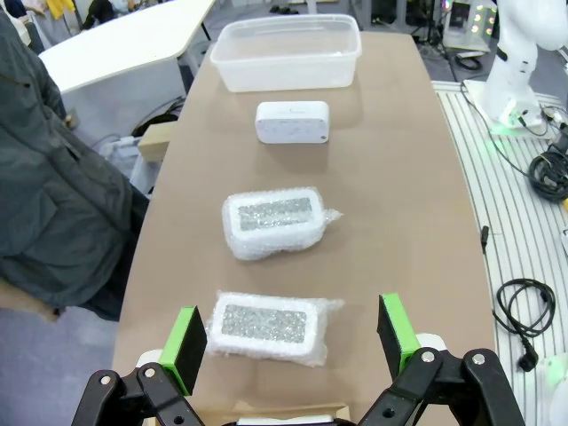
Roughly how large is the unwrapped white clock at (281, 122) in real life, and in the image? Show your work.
True size ≈ 13.3 cm
Opposite edges: (255, 122), (328, 122)
Apparent size = 328 - 255 = 73 px
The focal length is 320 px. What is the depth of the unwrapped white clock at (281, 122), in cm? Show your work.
Distance from the camera = focal length × true size / apparent size = 320 × 13.3 / 73 = 58.3 cm
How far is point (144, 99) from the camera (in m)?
2.277
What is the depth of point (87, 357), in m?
1.386
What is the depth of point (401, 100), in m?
0.650
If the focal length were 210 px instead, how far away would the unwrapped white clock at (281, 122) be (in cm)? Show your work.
Distance from the camera = focal length × true size / apparent size = 210 × 13.3 / 73 = 38.3 cm
